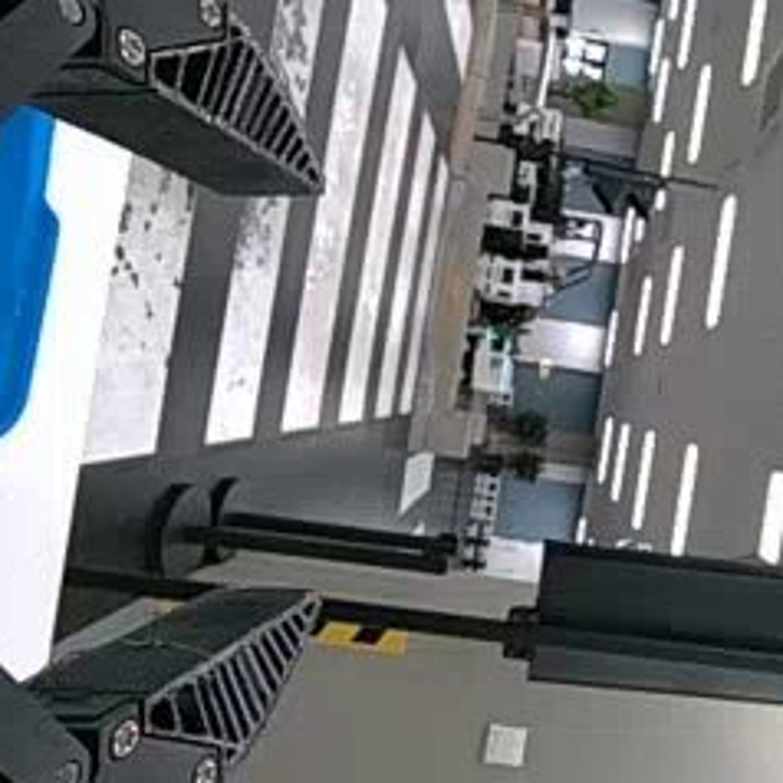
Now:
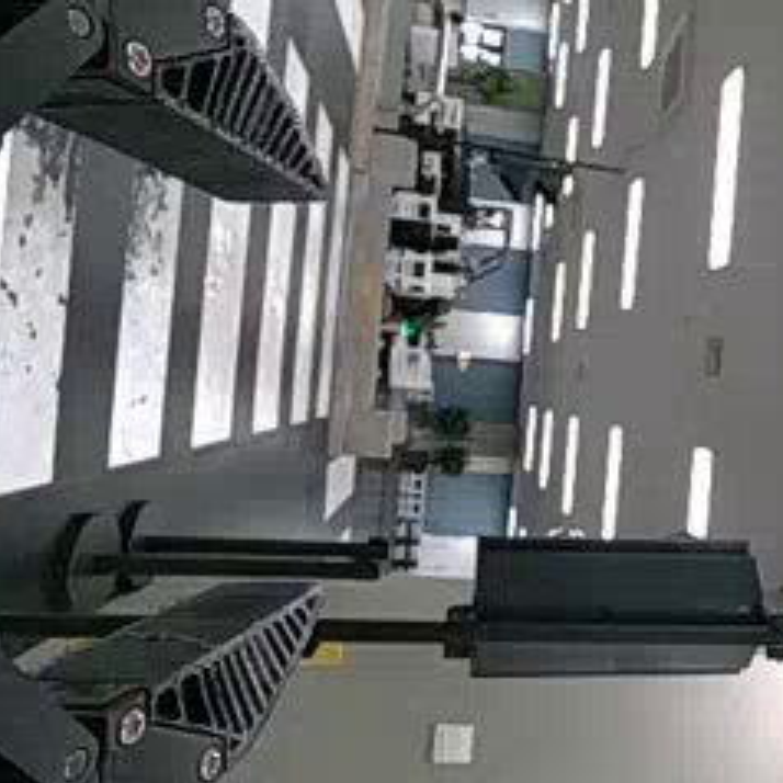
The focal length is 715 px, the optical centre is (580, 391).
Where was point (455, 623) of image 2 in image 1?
[516, 624]
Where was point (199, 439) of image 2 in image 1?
[288, 424]
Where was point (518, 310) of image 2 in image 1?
[602, 322]
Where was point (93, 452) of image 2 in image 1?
[193, 428]
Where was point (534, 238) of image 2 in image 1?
[623, 251]
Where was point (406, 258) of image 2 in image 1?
[496, 264]
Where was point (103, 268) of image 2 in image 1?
[215, 256]
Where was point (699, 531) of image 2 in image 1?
[770, 556]
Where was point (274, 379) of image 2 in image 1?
[362, 373]
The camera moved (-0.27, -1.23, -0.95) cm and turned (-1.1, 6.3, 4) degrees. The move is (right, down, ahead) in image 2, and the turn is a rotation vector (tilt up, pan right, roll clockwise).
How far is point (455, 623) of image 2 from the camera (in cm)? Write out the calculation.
Same point in image 1: (516, 624)
Lens distortion: small
Without the rotation = (516, 624) rotated by (1.1, -6.3, -4) degrees = (453, 619)
Parallax in y = 619 - 623 = -4 px, too small to triangulate
Depth ≈ 157.7 cm
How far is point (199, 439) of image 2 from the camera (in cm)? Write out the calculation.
Same point in image 1: (288, 424)
Lens distortion: small
Without the rotation = (288, 424) rotated by (1.1, -6.3, -4) degrees = (195, 436)
Parallax in x = 195 - 199 = -4 px, too small to triangulate
Depth ≈ 309.6 cm
